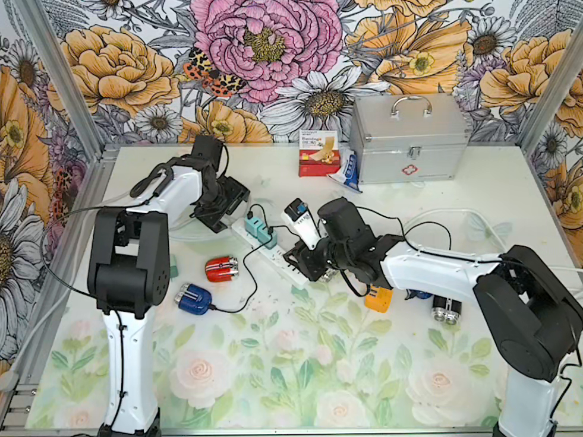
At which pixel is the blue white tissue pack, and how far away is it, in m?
(347, 175), 1.126 m
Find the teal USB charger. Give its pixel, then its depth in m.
(255, 227), 0.988 m
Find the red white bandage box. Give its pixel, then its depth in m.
(319, 153), 1.169 m
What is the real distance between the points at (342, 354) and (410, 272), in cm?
32.3
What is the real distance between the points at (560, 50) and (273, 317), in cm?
89.7
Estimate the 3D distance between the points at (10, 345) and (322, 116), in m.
0.873
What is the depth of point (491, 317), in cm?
51.6
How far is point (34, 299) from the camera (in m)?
0.993
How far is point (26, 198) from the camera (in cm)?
95.2
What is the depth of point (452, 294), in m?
0.591
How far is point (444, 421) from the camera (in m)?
0.804
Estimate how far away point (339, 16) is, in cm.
98.7
